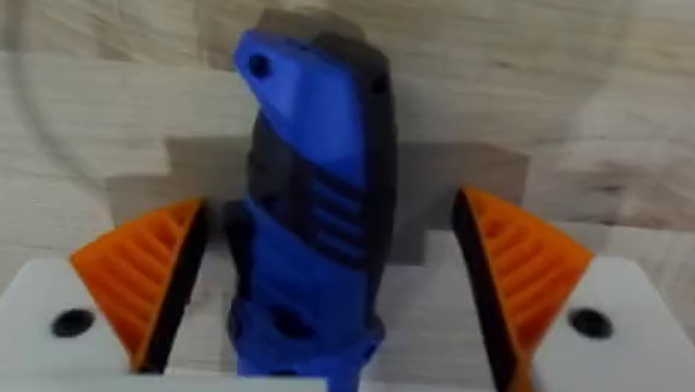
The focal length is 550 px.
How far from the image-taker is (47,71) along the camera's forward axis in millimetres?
172

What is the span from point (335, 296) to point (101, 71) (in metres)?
0.105

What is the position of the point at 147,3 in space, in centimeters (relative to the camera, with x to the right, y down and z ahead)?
(-6.1, -5.9, 16.4)

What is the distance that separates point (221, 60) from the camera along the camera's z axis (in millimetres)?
174

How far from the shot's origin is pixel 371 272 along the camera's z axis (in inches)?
7.03

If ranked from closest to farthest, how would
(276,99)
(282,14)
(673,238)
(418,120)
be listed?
(276,99)
(282,14)
(418,120)
(673,238)

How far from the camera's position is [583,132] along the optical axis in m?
0.194

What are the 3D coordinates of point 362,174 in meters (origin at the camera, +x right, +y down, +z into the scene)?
(0.004, -0.006, 0.158)

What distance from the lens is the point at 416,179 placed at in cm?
19.9

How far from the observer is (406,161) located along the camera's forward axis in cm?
19.6

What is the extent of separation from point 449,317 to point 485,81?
0.101 meters

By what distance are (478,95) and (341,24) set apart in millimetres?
52

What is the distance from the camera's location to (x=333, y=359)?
8.06 inches

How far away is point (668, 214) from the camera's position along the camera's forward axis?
213mm

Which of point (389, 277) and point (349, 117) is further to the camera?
point (389, 277)

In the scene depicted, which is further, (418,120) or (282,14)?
(418,120)

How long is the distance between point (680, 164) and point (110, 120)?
20.1 cm

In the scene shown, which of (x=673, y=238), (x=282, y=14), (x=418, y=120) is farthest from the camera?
(x=673, y=238)

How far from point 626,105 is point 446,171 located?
6.3cm

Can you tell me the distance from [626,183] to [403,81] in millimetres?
93

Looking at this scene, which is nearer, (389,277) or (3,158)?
(3,158)

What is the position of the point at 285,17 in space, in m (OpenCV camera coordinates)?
(-0.019, -0.056, 0.169)

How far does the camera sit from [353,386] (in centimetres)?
20.6
